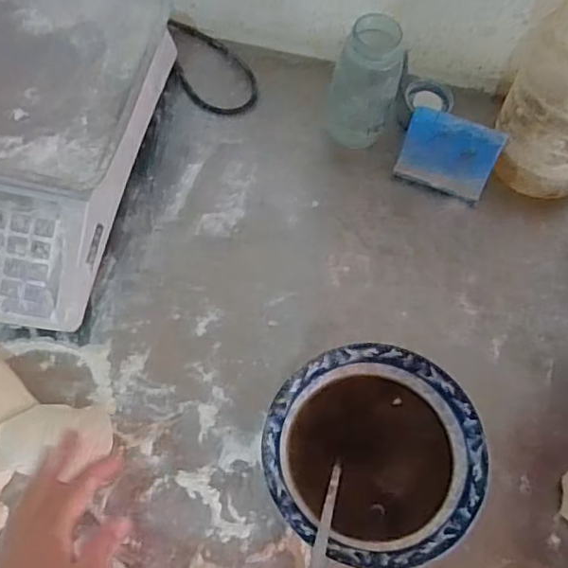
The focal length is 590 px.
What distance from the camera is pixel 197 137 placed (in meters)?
0.673

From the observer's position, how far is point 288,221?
0.623 m

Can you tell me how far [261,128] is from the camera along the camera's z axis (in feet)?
2.226

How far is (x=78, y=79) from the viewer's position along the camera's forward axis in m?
0.568

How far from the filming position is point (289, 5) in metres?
0.676

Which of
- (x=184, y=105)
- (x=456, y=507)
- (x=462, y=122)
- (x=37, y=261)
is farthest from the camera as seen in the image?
(x=184, y=105)

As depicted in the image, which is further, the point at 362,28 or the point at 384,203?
the point at 384,203

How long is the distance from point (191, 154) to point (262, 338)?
0.233m

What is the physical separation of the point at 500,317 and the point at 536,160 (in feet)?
0.536

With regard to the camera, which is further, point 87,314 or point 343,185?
point 343,185

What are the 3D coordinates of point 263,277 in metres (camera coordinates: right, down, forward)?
(-0.020, -0.006, 0.596)

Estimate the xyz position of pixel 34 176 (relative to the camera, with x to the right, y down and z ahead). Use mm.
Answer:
(-209, -90, 503)

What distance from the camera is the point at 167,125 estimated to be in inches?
26.80

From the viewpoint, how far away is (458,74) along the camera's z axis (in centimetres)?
70.9

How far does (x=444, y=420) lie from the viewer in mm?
497

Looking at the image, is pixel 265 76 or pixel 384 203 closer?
pixel 384 203

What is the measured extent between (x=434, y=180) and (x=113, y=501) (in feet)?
1.474

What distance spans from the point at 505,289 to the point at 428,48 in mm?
292

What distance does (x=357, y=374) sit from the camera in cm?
51.0

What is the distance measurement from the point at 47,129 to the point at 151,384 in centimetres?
24.9

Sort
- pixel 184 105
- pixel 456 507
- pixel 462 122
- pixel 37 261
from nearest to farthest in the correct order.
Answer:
pixel 456 507
pixel 37 261
pixel 462 122
pixel 184 105

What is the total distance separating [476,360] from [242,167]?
31.8 cm

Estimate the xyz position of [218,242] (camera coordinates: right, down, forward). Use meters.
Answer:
(-0.068, -0.042, 0.613)
